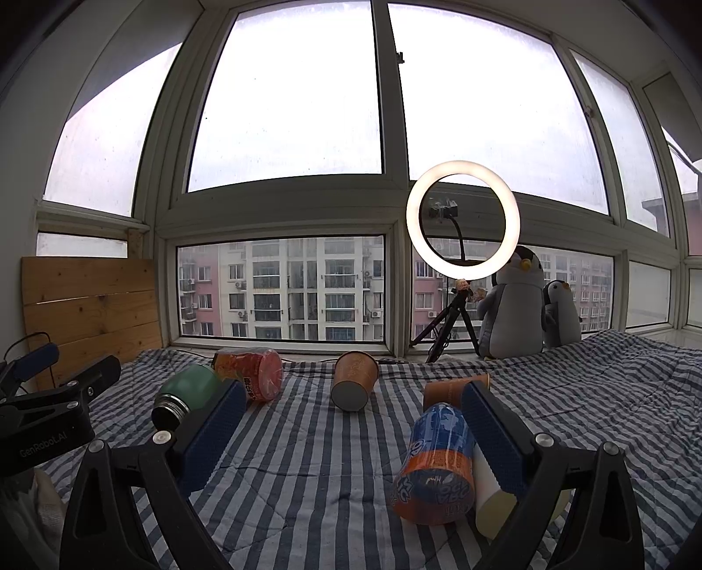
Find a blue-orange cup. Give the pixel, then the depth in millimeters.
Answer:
(438, 468), 158 millimeters

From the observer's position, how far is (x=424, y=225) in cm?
60.2

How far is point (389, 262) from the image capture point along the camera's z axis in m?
0.678

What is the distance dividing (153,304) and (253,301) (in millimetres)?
324

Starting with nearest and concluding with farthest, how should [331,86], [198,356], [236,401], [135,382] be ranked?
[236,401], [135,382], [198,356], [331,86]

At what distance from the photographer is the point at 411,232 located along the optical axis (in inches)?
23.76

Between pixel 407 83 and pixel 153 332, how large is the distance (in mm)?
1079

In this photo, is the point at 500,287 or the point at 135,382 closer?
the point at 135,382

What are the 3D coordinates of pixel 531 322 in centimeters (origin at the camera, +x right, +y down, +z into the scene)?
(44.5, 4.5, 56.7)

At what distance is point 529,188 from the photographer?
2.199 feet

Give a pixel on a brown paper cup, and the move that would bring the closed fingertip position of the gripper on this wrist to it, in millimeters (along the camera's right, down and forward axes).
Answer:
[352, 379], offset (0, 68, 242)

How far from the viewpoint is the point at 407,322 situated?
688mm

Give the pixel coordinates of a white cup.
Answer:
[491,494]

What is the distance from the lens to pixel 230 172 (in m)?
0.664

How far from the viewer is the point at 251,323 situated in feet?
2.441

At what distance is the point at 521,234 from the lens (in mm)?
641

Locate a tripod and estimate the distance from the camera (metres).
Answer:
(460, 229), 0.612 metres

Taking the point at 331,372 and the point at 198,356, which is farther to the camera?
the point at 198,356

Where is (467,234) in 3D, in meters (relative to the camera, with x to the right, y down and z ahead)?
(0.287, -0.174, 0.614)

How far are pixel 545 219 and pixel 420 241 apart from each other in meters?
0.423

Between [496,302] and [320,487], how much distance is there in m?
0.588
